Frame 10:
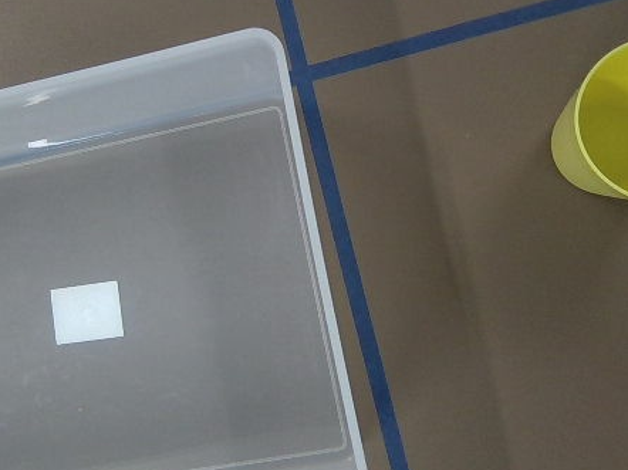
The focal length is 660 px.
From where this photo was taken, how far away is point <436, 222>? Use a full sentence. Point <436, 222> appears at a camera distance of 15 inches.
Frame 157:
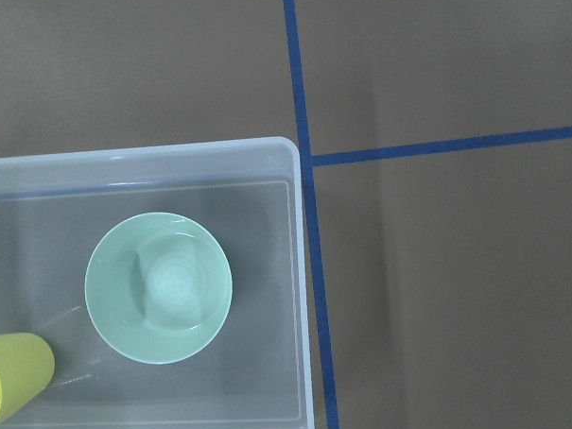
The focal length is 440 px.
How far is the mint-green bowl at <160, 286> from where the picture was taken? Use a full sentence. From the viewpoint of this photo, the mint-green bowl at <160, 286> is 15 inches away.
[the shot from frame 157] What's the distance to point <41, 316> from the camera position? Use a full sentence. The distance between the lens and point <41, 316> is 16 inches.
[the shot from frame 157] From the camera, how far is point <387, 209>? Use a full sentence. The range from the camera to point <387, 209> is 15 inches.
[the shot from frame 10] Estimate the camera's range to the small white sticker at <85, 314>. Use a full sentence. Measured from the camera, the small white sticker at <85, 314> is 16 inches away.
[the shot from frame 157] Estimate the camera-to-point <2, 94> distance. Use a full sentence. The camera sees point <2, 94> at a depth of 16 inches.
